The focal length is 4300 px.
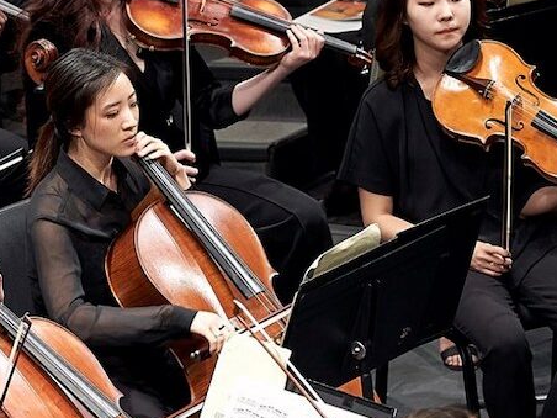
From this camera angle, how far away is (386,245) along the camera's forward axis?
8429 mm

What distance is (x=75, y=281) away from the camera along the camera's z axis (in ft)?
31.6

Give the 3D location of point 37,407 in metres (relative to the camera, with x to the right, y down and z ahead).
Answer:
(-0.48, 0.39, 8.55)

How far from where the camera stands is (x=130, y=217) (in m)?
9.99

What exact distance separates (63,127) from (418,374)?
1.79 metres

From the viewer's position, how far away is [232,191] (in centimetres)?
1139

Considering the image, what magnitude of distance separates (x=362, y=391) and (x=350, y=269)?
1027mm

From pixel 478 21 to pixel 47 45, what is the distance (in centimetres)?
123

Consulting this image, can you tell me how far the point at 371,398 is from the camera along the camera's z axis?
9368mm

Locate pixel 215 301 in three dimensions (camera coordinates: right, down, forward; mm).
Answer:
(-139, 203, 9445)

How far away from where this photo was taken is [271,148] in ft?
44.0

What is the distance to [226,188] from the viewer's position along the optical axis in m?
11.4

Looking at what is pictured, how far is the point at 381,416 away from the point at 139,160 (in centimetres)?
229

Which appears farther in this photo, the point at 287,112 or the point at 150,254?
the point at 287,112

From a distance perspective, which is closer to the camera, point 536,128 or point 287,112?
point 536,128

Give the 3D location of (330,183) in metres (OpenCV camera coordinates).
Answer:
(0.16, -0.08, 13.30)

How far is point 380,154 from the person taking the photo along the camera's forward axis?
34.4ft

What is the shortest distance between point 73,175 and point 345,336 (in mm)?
1592

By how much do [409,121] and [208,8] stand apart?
4.27ft

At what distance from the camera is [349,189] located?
13.0m
